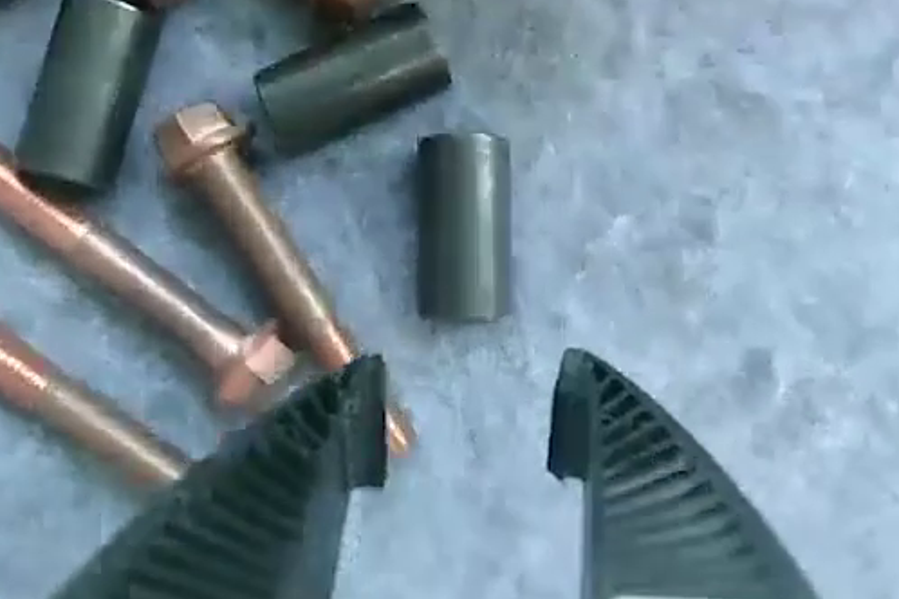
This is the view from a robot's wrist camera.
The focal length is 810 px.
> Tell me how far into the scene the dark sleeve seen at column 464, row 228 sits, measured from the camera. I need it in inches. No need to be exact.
about 6 inches
